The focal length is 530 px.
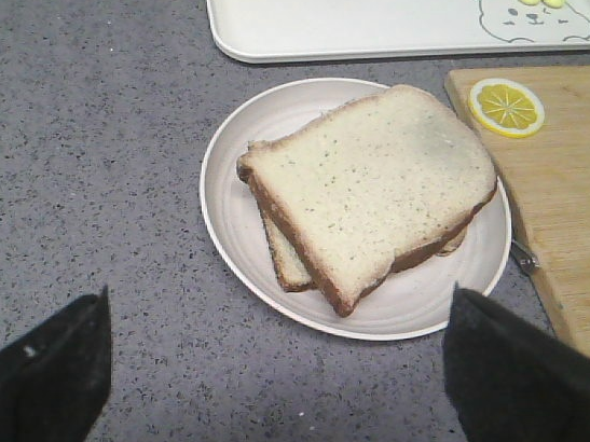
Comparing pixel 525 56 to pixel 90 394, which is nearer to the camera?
pixel 90 394

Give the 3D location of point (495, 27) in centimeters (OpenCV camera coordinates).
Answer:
(18.1, -17.5, 48.2)

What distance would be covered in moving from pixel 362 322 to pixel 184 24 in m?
0.285

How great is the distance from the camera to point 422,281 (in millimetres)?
334

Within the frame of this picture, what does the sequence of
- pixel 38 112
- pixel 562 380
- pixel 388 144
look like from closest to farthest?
pixel 562 380 → pixel 388 144 → pixel 38 112

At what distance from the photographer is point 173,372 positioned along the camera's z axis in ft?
0.937

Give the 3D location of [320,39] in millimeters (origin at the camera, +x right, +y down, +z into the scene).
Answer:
(22, -154, 444)

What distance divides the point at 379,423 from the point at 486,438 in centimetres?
20.9

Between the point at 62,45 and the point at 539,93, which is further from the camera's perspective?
the point at 539,93

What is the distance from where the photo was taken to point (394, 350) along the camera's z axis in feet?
1.022

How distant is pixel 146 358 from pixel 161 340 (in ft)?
0.040

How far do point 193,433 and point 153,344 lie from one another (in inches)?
2.04

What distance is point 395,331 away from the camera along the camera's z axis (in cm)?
30.1

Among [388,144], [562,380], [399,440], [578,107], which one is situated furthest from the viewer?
[578,107]

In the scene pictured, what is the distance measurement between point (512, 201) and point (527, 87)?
115 mm

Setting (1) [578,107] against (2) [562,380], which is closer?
(2) [562,380]

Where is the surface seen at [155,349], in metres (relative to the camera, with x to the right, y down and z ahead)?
(-0.076, 0.070, 0.291)

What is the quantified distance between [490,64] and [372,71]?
106mm

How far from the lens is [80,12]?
1.386 ft

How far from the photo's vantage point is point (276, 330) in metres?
0.307

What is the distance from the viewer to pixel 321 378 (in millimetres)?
297

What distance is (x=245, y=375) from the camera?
29.1 cm

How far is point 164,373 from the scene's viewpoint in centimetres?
28.5
